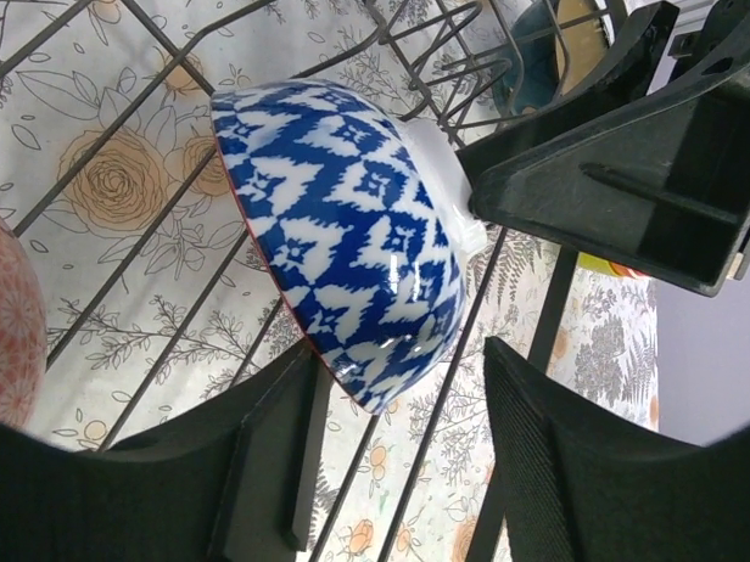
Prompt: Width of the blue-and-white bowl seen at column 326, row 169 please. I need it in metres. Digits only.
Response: 0.042

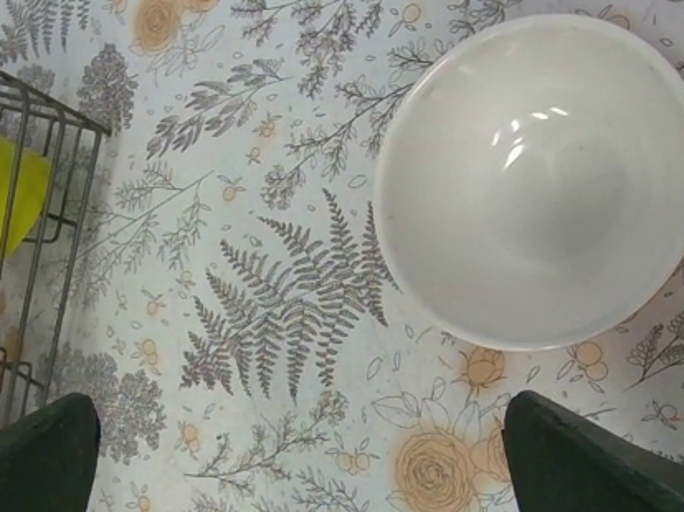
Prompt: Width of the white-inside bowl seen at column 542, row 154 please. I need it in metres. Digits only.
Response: 0.115

